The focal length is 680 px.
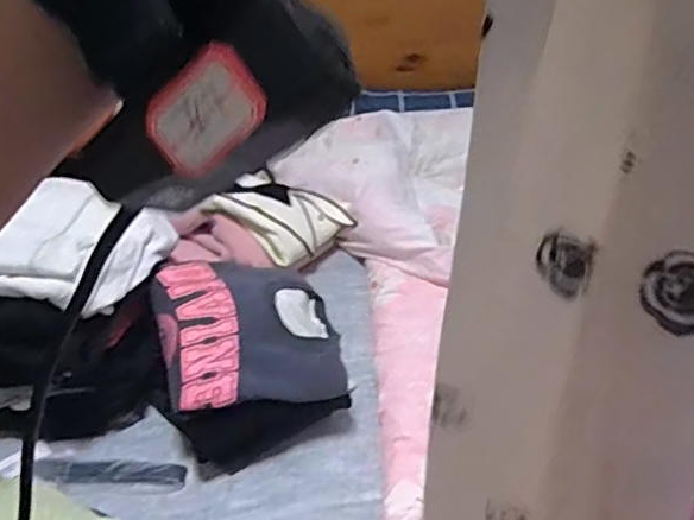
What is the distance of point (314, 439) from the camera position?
45.57 inches

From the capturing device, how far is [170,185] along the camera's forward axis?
0.17m

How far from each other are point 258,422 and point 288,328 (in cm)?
16.2

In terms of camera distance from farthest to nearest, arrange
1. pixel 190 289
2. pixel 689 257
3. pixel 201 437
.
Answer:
pixel 190 289
pixel 201 437
pixel 689 257

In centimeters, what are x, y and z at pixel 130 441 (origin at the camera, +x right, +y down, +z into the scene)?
(-37.7, 31.5, 118.8)

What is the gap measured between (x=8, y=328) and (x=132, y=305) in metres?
0.19

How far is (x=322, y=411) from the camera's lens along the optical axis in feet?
3.72

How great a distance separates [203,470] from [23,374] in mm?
345

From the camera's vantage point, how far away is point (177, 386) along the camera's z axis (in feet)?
3.59

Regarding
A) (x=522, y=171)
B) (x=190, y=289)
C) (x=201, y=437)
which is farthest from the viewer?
(x=190, y=289)

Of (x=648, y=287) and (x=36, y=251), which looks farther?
(x=36, y=251)

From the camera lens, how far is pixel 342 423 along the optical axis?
118.8cm

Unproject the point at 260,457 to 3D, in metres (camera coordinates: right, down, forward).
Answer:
(-0.142, 0.326, 1.125)

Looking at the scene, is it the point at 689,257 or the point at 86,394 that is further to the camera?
the point at 86,394

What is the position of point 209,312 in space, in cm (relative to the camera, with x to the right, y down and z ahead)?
(-22.9, 8.8, 114.0)

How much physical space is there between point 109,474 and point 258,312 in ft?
1.16

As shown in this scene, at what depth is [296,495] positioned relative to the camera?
108.0cm

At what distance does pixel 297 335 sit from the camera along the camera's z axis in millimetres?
1149

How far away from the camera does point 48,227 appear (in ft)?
3.64

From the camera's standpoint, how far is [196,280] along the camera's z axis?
1189mm

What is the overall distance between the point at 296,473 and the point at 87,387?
38.0 cm

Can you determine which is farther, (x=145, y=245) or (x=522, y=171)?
(x=145, y=245)

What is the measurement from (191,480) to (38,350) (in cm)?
32.8
